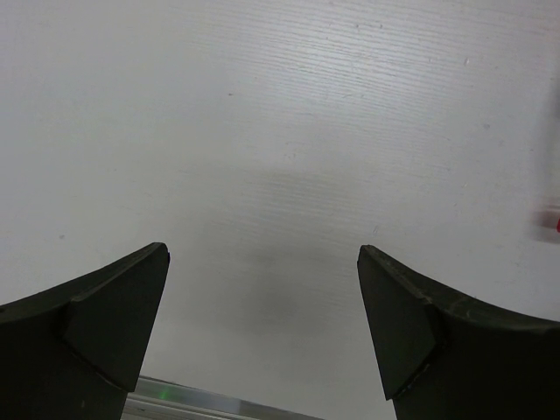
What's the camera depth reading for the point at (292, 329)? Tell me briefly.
About 328 mm.

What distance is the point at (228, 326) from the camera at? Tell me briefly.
About 335 mm from the camera.

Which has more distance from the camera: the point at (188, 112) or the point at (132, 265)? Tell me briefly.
The point at (188, 112), it's more distant.

